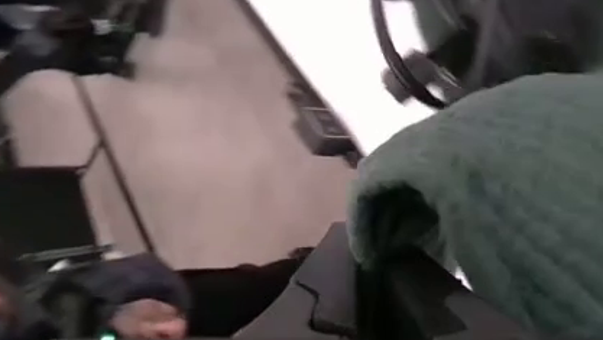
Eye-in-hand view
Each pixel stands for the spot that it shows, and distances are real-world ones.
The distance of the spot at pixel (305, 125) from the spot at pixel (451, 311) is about 42.0cm.
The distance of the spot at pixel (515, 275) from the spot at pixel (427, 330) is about 3.4cm.
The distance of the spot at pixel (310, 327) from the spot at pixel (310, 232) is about 147.4cm.
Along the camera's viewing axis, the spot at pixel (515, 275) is 8.6cm out.
